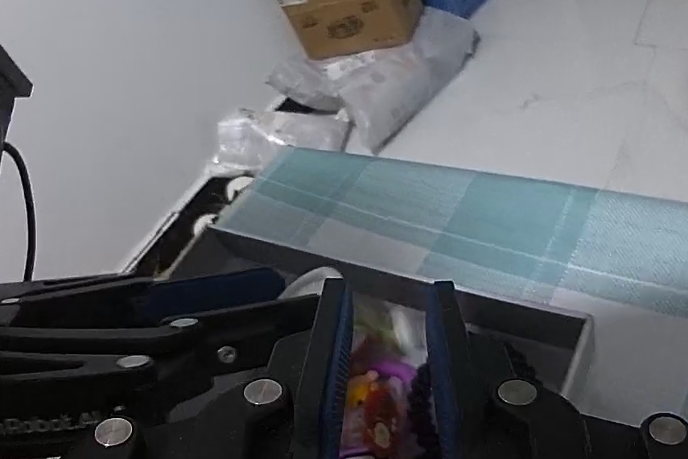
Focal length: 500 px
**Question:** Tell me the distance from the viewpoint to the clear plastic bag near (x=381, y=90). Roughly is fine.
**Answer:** about 100 cm

